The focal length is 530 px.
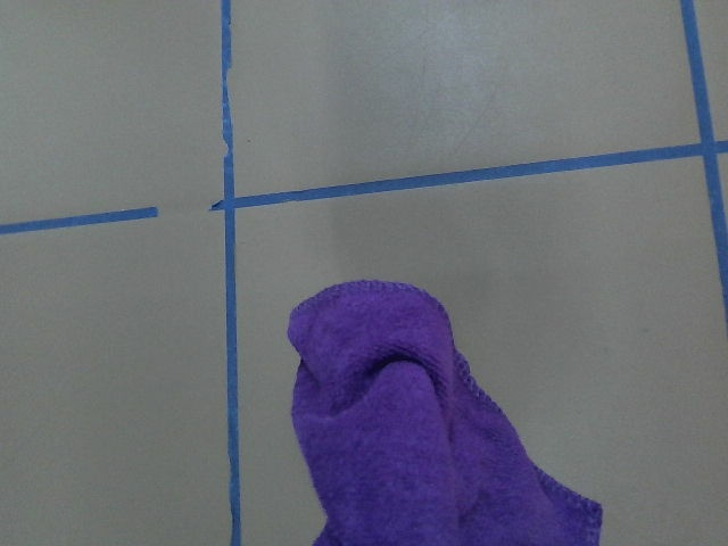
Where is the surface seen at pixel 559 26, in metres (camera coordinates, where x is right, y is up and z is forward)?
(0.164, 0.208, 0.446)

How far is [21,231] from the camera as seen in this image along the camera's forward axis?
52.0cm

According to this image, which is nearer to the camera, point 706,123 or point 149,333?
point 706,123

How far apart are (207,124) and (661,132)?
394 mm

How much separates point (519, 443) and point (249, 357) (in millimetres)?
283

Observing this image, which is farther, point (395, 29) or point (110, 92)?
point (110, 92)

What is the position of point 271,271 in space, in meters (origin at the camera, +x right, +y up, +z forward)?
(-0.084, 0.000, 0.468)

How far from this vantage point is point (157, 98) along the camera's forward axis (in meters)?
0.509

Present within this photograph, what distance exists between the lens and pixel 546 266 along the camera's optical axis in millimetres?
426

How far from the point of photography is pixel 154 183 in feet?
1.638

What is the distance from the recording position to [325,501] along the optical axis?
204 millimetres

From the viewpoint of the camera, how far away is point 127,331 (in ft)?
1.596

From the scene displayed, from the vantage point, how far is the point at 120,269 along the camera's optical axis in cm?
49.5

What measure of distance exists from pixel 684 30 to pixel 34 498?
2.295 feet

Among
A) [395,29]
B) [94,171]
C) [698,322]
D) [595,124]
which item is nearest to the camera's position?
[698,322]

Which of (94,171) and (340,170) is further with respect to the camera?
(94,171)

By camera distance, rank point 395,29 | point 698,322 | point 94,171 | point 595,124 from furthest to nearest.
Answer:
point 94,171, point 395,29, point 595,124, point 698,322

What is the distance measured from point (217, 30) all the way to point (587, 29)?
336 millimetres

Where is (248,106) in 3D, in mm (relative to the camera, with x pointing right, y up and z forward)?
(-109, 154, 491)

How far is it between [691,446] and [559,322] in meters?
0.130

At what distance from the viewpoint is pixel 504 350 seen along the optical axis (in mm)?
424

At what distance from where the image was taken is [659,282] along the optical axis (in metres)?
0.409

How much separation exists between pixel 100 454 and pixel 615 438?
0.440 meters
